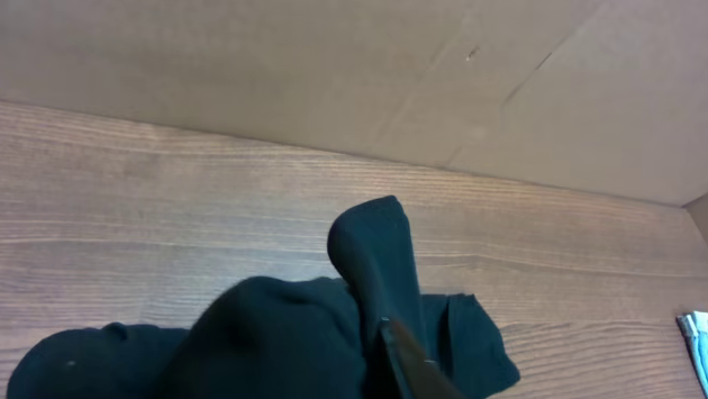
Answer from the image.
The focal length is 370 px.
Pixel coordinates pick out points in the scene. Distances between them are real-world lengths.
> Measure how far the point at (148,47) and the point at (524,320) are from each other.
0.591m
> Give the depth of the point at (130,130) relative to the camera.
0.457m
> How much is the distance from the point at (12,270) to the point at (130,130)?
0.195m
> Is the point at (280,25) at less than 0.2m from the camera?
no
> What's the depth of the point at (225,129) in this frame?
0.494m
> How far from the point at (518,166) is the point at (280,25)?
0.469m
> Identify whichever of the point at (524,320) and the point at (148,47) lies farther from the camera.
the point at (524,320)
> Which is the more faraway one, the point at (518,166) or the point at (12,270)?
the point at (518,166)
